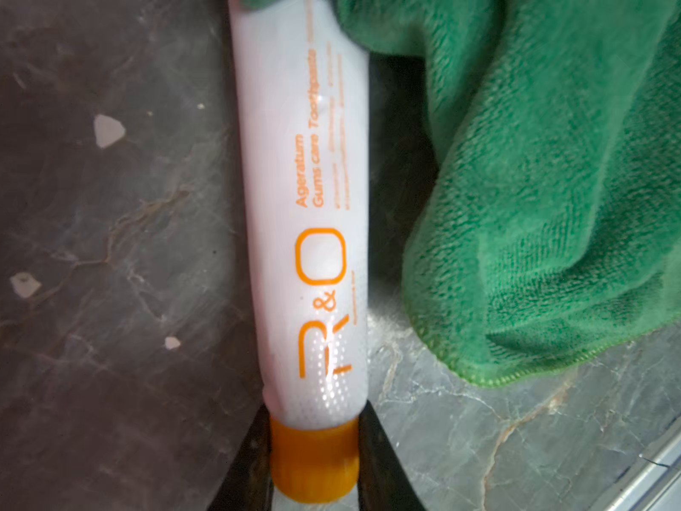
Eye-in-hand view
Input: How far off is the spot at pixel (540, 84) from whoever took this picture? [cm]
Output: Close to 7.4 cm.
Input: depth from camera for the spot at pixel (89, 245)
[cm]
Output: 7.9 cm, roughly.
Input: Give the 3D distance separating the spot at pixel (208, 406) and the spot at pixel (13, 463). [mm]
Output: I get 57 mm.
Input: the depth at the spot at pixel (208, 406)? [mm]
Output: Roughly 93 mm.
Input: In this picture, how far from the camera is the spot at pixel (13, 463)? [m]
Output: About 0.077 m from the camera.
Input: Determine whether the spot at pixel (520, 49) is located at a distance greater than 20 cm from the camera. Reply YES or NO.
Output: NO
